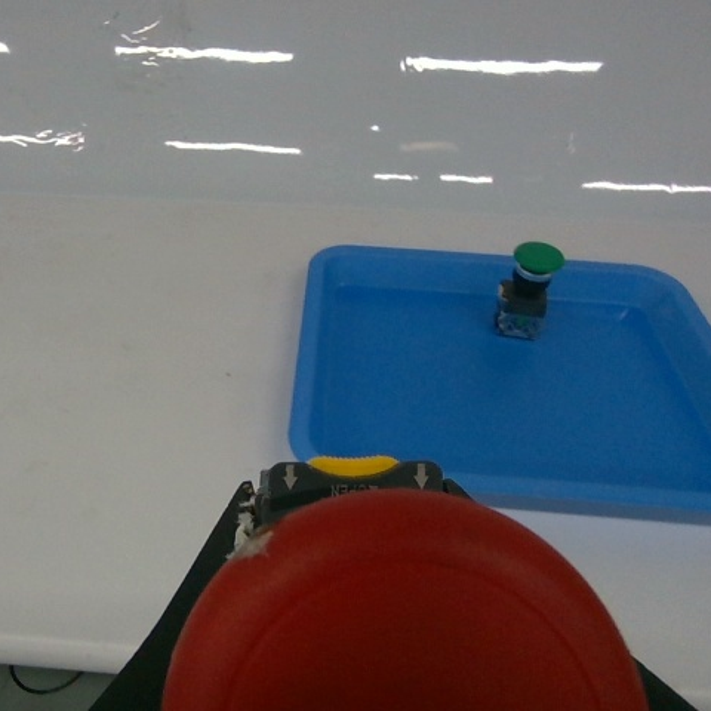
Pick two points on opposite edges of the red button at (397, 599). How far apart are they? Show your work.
Physical size ≈ 5.2 cm
Opposite edges: (199, 599), (599, 599)
Size in pixels = 599 − 199 = 400 px
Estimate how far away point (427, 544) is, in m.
0.079
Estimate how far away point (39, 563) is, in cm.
35.6
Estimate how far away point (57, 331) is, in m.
0.512
